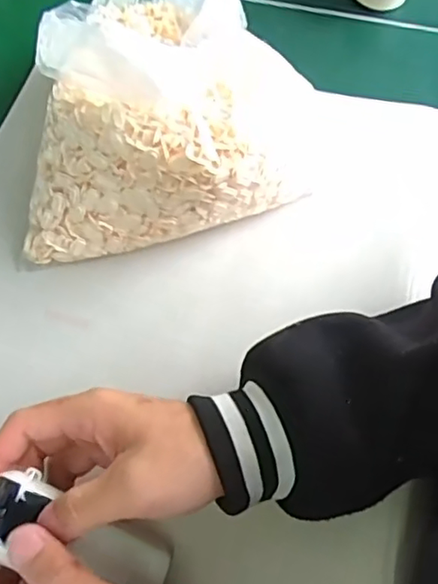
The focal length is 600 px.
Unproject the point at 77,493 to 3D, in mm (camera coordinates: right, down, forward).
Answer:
(-68, 97, 279)

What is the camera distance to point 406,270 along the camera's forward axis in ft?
1.435

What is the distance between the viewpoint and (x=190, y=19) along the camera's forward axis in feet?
1.537

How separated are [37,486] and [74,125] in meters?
0.227

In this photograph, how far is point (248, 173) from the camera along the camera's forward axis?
1.280 feet

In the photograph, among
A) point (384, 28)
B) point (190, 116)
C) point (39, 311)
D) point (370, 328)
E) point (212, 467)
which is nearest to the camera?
point (212, 467)

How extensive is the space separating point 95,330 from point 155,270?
6.2cm

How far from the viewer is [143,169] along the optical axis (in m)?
0.376

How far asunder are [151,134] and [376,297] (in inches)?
7.52

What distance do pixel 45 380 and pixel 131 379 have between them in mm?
56

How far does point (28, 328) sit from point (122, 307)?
2.59 inches

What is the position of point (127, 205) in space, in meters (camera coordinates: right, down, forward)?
(-0.061, -0.056, 0.395)

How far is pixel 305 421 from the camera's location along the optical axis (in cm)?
30.4

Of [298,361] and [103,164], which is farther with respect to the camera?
[103,164]

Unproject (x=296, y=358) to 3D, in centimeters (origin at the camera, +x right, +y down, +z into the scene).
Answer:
(4.0, 3.5, 31.1)

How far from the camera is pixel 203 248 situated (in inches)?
17.50

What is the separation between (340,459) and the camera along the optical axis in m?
0.309

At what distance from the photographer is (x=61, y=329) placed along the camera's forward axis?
408 millimetres

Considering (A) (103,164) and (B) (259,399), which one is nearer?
(B) (259,399)

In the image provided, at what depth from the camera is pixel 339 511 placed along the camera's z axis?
1.035ft

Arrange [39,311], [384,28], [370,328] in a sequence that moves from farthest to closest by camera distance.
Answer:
[384,28] > [39,311] > [370,328]

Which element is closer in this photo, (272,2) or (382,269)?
(382,269)

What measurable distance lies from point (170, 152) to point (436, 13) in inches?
13.59
